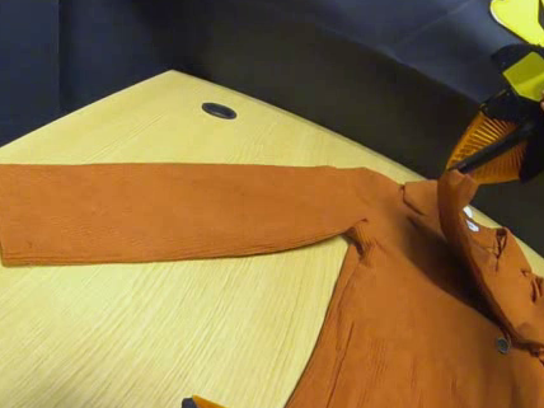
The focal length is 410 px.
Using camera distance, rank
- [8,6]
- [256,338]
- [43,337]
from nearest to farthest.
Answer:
[43,337], [256,338], [8,6]

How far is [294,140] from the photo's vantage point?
24.03 inches

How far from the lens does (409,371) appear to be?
0.295 m

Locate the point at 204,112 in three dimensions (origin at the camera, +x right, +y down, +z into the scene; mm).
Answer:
(-91, -151, 579)

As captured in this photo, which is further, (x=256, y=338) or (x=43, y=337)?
(x=256, y=338)

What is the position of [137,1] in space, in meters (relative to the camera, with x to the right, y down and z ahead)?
(-0.194, -0.418, 0.626)

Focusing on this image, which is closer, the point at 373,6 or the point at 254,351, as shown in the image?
the point at 254,351

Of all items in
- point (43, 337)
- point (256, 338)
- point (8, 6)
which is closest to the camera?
point (43, 337)

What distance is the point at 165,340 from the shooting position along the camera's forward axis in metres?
0.232

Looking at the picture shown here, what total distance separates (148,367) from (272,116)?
543 millimetres

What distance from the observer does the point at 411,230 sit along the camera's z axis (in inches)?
19.96

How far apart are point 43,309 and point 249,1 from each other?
59.3cm

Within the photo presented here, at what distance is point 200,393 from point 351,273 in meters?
0.205

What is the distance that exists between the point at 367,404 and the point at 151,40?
70.9 centimetres

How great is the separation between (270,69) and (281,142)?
0.585ft

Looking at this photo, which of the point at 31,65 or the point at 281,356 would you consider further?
the point at 31,65

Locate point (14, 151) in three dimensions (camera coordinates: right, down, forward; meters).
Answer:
(-0.239, -0.064, 0.329)

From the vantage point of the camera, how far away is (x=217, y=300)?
280mm

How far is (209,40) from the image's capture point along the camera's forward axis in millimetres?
658

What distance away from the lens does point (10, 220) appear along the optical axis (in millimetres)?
252

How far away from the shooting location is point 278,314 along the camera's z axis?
0.294 meters

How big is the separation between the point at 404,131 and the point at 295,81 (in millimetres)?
204

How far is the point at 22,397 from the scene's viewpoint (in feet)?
0.512
